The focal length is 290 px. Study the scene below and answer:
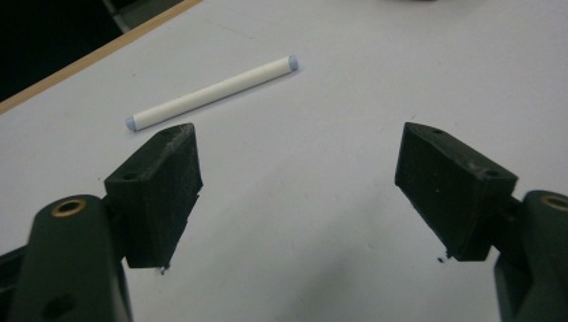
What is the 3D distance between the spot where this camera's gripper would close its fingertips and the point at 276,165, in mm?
78

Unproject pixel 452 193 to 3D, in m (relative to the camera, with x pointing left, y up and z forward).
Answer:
(-0.047, -0.009, 0.080)

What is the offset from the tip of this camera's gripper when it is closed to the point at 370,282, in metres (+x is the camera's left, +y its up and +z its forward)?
(-0.034, -0.059, 0.023)

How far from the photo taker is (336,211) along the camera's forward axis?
157mm

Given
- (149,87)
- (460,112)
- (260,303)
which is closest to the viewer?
(260,303)

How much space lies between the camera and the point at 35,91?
0.336 m

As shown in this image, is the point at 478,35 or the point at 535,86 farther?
the point at 478,35

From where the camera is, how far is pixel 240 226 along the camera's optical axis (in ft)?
0.535

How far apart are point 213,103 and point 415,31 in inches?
7.15

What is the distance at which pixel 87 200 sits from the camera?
0.073m

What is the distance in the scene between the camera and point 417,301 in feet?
0.401

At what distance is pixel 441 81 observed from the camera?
0.202m

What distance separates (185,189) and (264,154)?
10.1 cm

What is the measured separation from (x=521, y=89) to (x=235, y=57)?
0.751 ft

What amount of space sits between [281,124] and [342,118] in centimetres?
4.2

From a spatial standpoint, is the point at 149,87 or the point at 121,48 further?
the point at 121,48

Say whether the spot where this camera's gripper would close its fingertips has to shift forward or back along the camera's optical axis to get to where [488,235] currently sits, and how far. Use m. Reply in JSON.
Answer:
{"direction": "back", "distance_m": 0.032}

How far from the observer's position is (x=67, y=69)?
367 mm

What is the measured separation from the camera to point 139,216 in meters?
0.074

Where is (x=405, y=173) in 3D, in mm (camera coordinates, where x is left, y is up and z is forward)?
(-42, -4, 102)

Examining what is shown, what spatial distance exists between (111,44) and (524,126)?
47.1 centimetres

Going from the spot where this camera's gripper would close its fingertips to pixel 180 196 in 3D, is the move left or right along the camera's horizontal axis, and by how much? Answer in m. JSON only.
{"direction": "left", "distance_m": 0.037}

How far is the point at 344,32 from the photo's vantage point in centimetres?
26.8

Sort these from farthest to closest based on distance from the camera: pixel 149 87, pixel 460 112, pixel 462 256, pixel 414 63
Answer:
1. pixel 149 87
2. pixel 414 63
3. pixel 460 112
4. pixel 462 256

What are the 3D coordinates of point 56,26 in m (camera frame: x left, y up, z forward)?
(0.964, 0.573, 1.224)

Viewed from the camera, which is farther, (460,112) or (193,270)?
(460,112)

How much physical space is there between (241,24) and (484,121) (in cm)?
26.1
